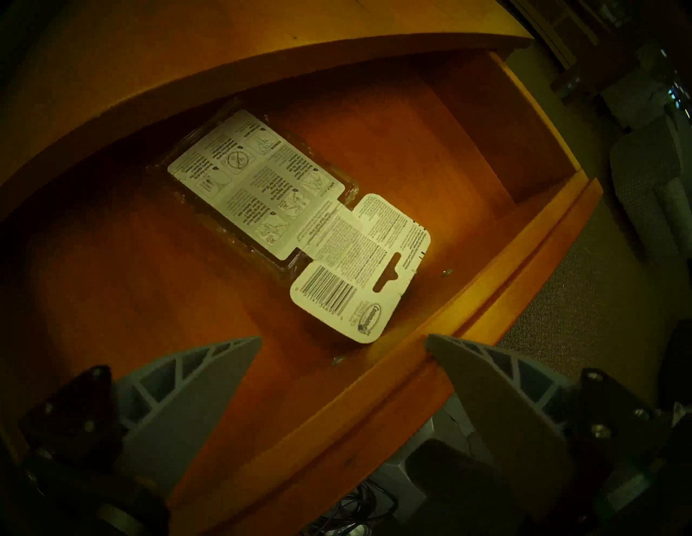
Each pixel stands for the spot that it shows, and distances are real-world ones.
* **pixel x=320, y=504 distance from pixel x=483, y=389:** 7.5 centimetres
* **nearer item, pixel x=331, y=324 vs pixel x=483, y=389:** pixel x=483, y=389
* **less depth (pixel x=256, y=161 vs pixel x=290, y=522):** pixel x=290, y=522
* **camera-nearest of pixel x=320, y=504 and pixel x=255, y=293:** pixel x=320, y=504
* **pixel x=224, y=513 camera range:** 7.6 centimetres
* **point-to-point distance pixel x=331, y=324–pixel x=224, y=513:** 9.9 centimetres
